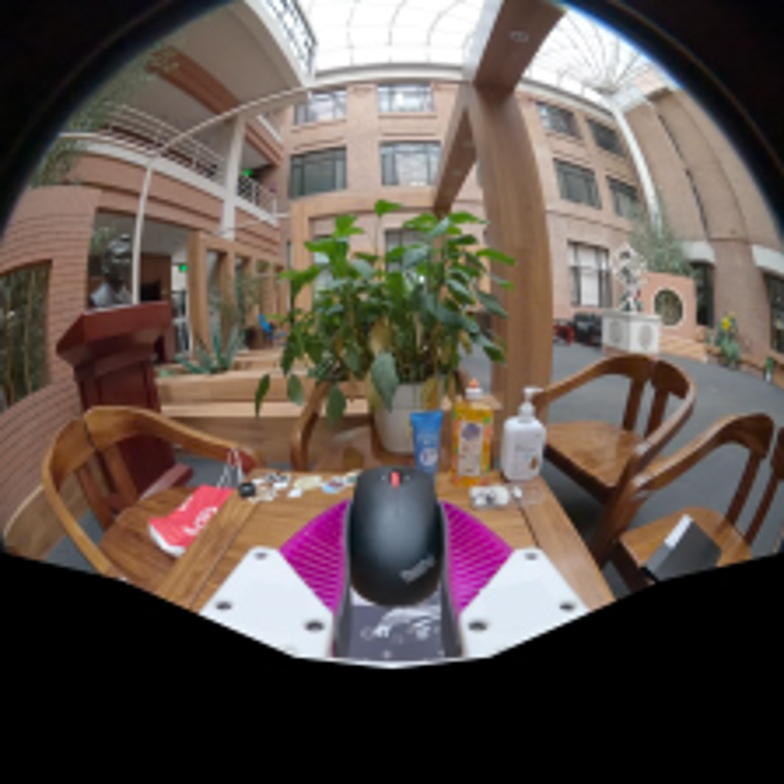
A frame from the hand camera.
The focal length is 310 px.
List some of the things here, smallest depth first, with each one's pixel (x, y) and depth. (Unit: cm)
1. red bag: [173, 533]; 56.0 cm
2. yellow liquid bottle: [470, 418]; 57.5 cm
3. white pump bottle: [523, 439]; 57.8 cm
4. blue tube: [428, 425]; 58.9 cm
5. wooden chair: [600, 456]; 93.4 cm

